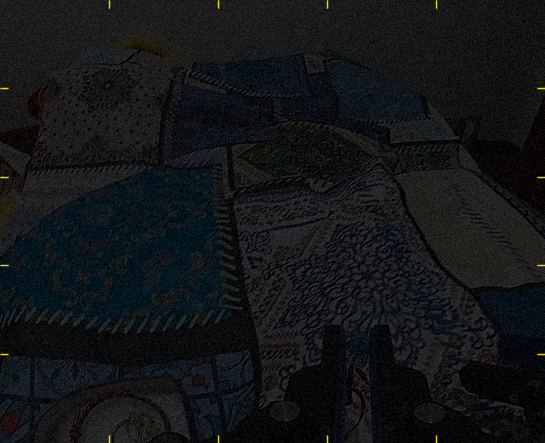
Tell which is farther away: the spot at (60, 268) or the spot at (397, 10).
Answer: The spot at (397, 10).
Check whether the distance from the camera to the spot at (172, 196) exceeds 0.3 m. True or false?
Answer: True.
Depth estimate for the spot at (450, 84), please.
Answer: Approximately 1.71 m.
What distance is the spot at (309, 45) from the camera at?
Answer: Approximately 1.47 m.
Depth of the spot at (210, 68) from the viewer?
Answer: Approximately 0.75 m.
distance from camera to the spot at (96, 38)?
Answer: Approximately 1.24 m.
